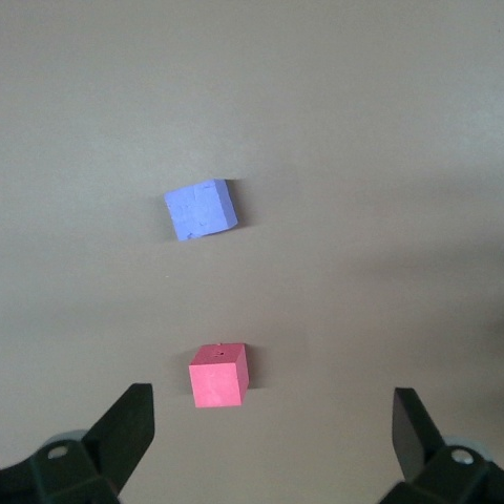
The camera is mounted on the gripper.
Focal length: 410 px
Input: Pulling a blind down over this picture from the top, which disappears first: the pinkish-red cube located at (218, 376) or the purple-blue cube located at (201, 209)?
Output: The purple-blue cube.
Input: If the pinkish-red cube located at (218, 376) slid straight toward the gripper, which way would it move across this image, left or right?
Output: Right.
